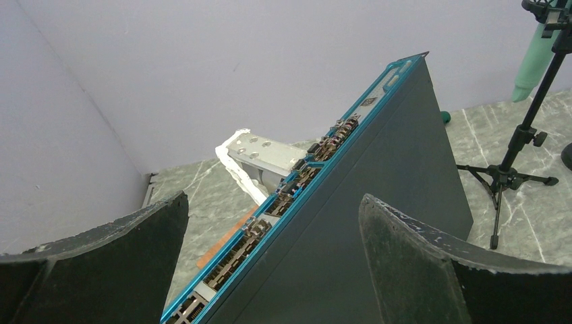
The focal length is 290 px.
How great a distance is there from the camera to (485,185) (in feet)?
1.751

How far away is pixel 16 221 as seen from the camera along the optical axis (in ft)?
1.294

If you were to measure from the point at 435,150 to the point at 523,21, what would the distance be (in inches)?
17.89

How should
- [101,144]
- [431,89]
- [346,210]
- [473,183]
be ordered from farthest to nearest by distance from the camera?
[101,144]
[473,183]
[431,89]
[346,210]

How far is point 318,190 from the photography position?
23.3 cm

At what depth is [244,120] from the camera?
26.72 inches

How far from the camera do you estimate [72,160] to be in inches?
20.41

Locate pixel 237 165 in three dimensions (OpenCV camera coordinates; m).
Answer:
(-0.052, 0.002, 0.317)

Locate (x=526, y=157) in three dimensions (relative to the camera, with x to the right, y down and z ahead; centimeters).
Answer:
(48.2, -1.2, 57.5)

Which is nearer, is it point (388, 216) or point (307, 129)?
point (388, 216)

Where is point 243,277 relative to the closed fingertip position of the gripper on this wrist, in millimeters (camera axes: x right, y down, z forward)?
(-21, 57, 40)

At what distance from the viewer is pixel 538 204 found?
49.8 centimetres

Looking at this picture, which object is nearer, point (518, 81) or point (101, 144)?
point (518, 81)

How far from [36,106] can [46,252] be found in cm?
53.7

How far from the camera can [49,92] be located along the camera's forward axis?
50.0 centimetres

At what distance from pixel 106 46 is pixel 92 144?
0.635ft

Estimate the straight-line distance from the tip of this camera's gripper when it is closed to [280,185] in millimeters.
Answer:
96

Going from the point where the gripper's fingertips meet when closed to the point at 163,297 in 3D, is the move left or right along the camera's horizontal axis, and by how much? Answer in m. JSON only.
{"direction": "left", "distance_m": 0.043}

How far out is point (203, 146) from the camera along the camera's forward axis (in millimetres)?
715

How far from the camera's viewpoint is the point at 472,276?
2.48 inches

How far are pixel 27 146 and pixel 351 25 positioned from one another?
0.584 meters

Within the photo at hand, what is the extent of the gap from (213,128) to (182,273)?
1.059 feet

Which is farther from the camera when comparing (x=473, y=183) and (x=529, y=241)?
(x=473, y=183)

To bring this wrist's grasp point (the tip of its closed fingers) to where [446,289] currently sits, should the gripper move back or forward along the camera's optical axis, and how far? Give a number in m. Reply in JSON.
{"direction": "back", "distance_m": 0.077}

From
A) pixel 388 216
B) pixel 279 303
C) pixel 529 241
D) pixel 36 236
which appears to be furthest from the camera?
pixel 529 241

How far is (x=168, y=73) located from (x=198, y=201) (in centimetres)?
27.5

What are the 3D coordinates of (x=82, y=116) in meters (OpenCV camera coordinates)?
(-0.401, -0.094, 0.570)
